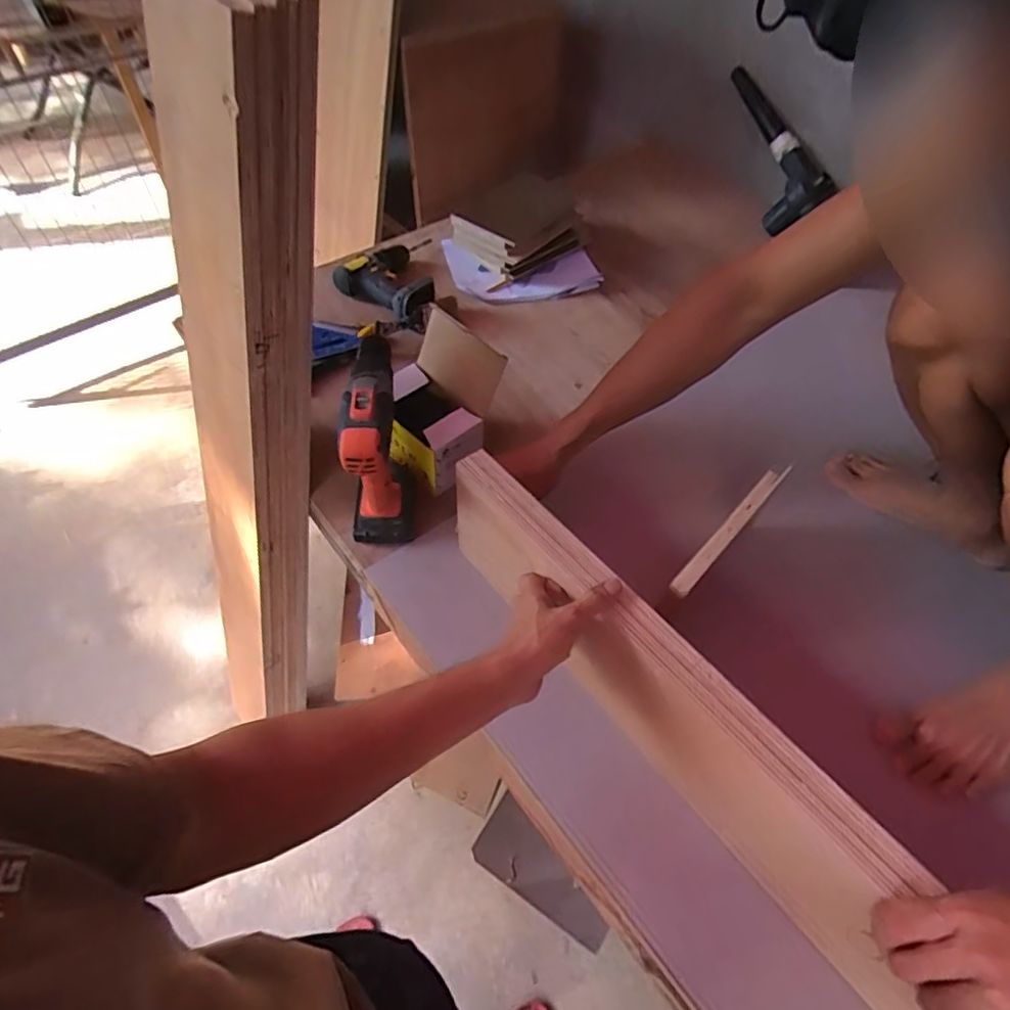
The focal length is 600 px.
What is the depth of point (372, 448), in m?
0.716
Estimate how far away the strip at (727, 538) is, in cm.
67.3
